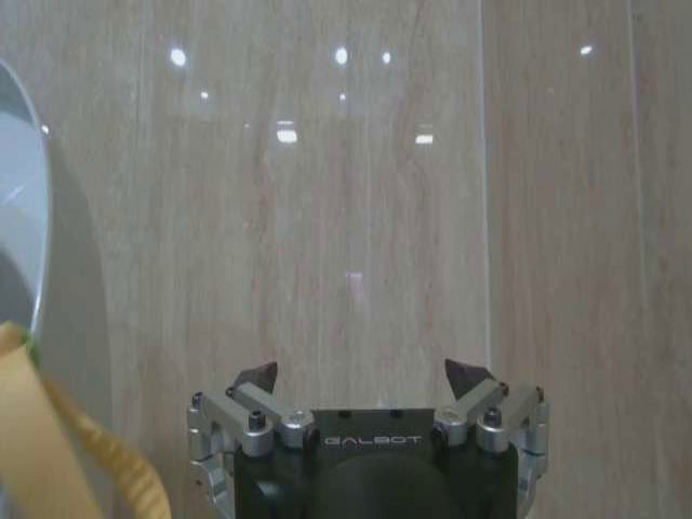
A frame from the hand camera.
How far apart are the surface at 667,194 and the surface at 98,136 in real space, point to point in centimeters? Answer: ~63.0 centimetres
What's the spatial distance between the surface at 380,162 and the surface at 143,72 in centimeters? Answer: ~36.5 centimetres
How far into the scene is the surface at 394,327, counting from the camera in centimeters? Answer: ~46.4 centimetres
